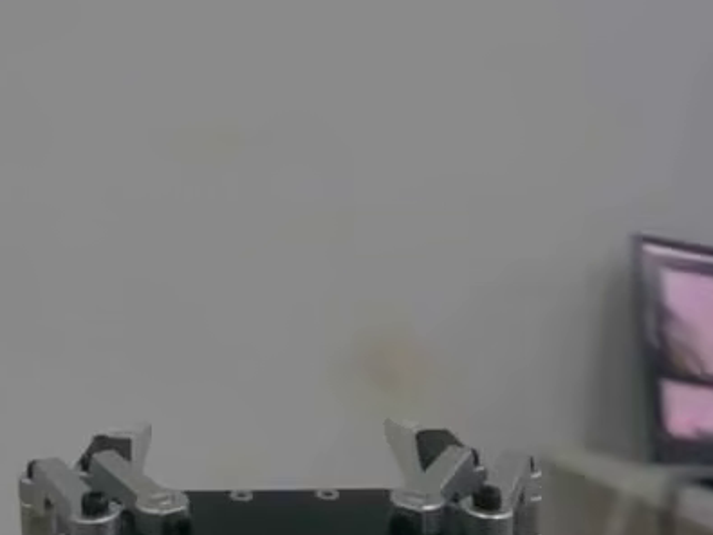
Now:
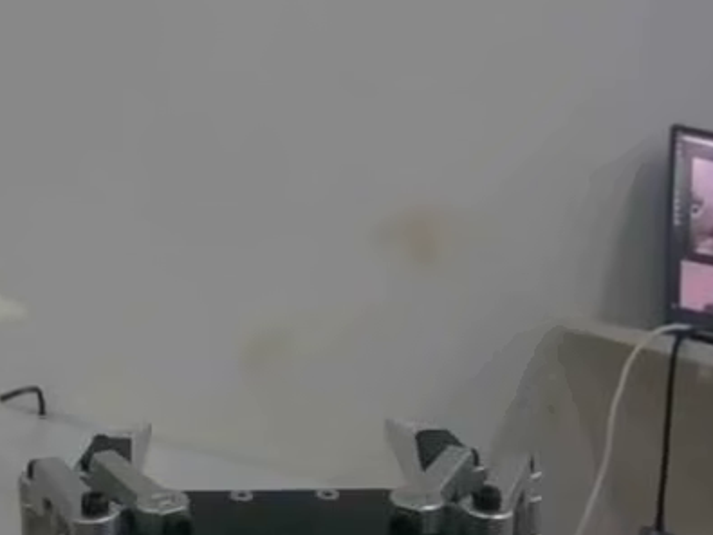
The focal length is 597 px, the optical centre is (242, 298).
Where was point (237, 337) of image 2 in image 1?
[188, 485]
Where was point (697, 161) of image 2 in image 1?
[667, 272]
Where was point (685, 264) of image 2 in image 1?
[667, 386]
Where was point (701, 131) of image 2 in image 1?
[664, 240]
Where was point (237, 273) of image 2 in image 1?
[186, 414]
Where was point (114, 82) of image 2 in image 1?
[51, 217]
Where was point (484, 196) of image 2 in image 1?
[447, 318]
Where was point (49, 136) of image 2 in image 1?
out of view
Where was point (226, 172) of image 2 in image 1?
[170, 306]
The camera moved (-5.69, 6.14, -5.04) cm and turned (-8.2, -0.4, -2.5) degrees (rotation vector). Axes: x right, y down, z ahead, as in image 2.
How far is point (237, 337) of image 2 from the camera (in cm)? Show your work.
In image 1: (188, 485)
Lens distortion: small
Without the rotation = (188, 485) rotated by (8.2, 0.4, 2.5) degrees = (188, 392)
Disparity in y = 392 - 337 = 55 px
Pixels from centre = 392 - 298 = 94 px
Depth = (focal length · move down - pixels from centre · move ahead) / disparity = (597 · 6.14 - 94 · (-5.04)) / 55 = (3665.58 - (-473.76)) / 55 = 4139.34 / 55 = 75.3 cm
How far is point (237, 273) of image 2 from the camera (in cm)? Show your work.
In image 1: (186, 414)
Lens distortion: small
Without the rotation = (186, 414) rotated by (8.2, 0.4, 2.5) degrees = (188, 325)
Disparity in y = 325 - 273 = 52 px
Pixels from centre = 325 - 298 = 27 px
Depth = (focal length · move down - pixels from centre · move ahead) / disparity = (597 · 6.14 - 27 · (-5.04)) / 52 = (3665.58 - (-136.08)) / 52 = 3801.66 / 52 = 73.1 cm
